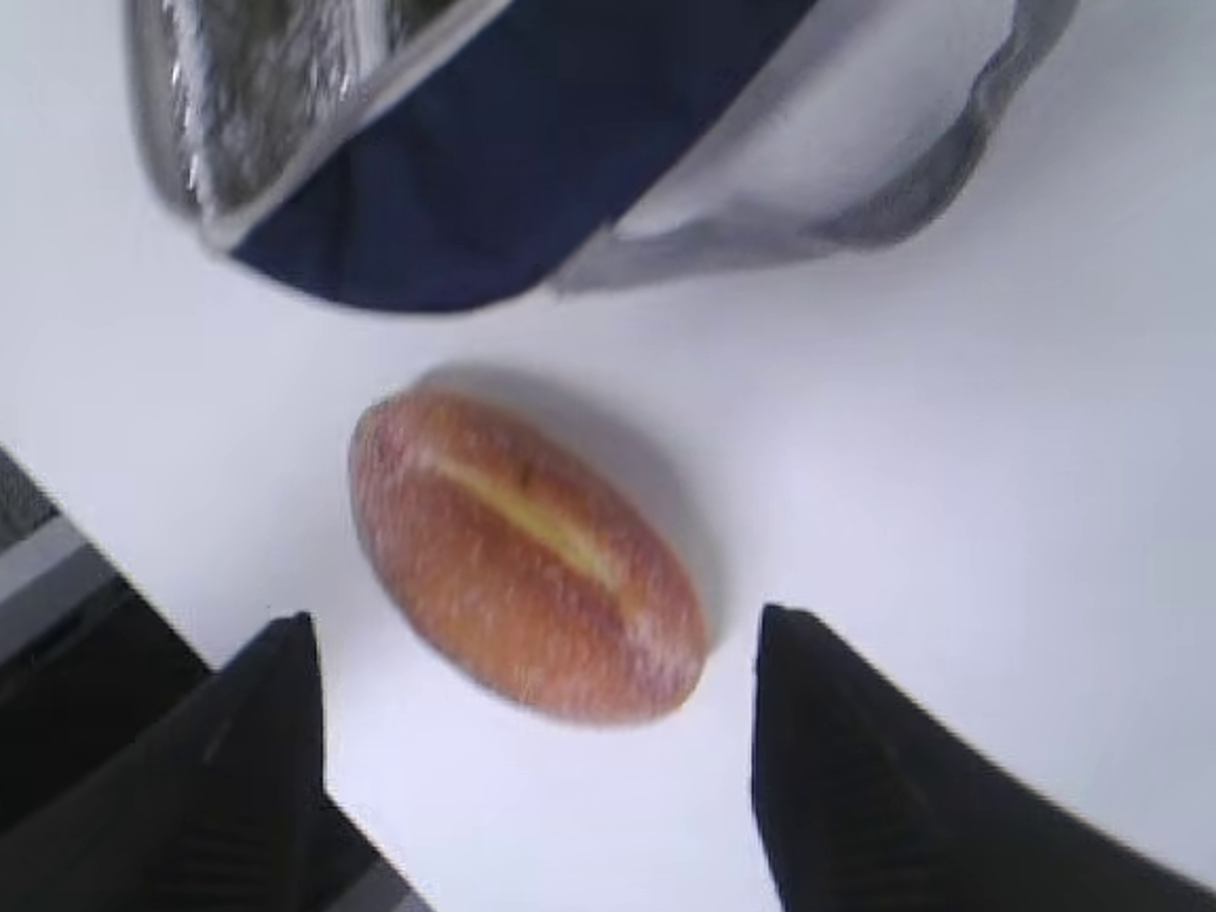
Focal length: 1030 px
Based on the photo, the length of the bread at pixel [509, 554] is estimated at 12 cm.
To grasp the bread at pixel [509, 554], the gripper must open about 6 cm.
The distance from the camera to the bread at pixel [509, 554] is 26 cm.
